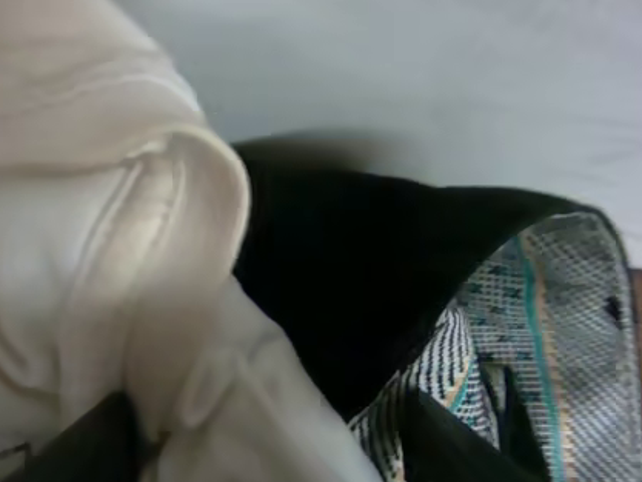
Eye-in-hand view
How far back is the point at column 490, row 167 relative to the point at column 214, row 222, as seen by the camera? Use a full sentence.
The point at column 490, row 167 sits deeper in the scene than the point at column 214, row 222, by 5.5 cm.

What's the depth to the point at column 451, row 350? Use a full sentence.
The camera depth at the point at column 451, row 350 is 9.9 cm.

What's the range from the camera to the point at column 180, row 334? Use a full sentence.
From the lens, the point at column 180, row 334 is about 9.0 cm away.

Is it more than 6 cm from the camera to the point at column 46, row 325? Yes or no?
yes

Checking: how far is the point at column 458, row 365 from my camera right now? Use a full sentence.
The camera sees the point at column 458, row 365 at a depth of 9.9 cm.

